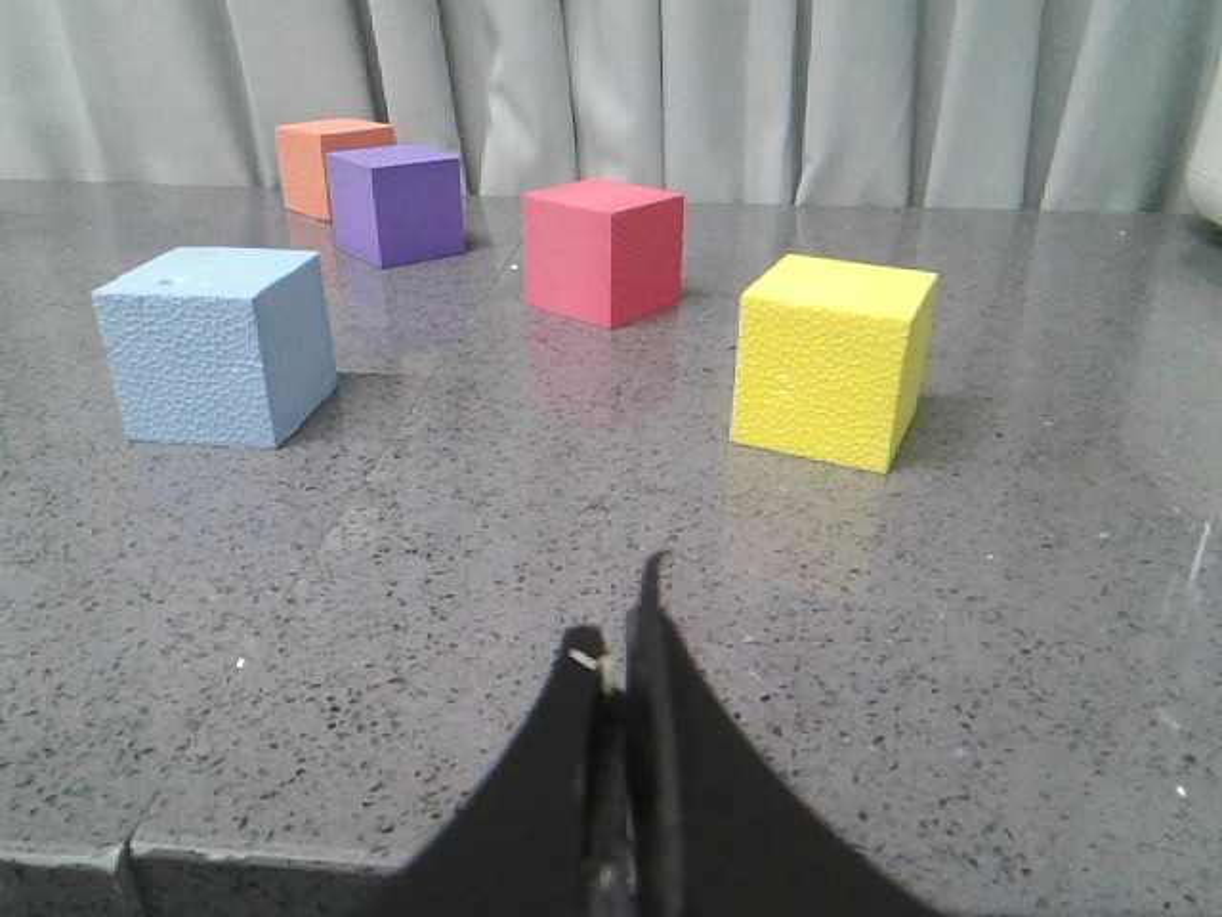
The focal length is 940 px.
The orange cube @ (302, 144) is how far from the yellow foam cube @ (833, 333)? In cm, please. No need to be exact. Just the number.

47

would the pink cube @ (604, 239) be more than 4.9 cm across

yes

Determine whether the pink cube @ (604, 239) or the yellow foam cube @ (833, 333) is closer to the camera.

yellow foam cube

